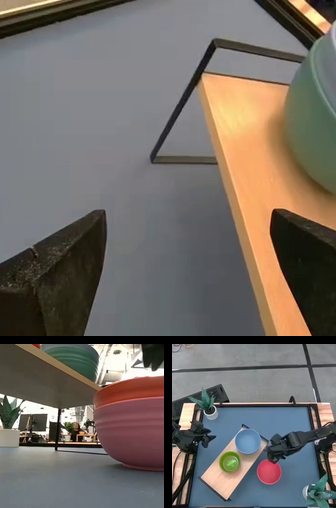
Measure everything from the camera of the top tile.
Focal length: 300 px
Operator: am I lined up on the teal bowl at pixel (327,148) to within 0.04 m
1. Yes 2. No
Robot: 2
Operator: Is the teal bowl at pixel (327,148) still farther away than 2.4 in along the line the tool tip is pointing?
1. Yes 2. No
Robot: 1
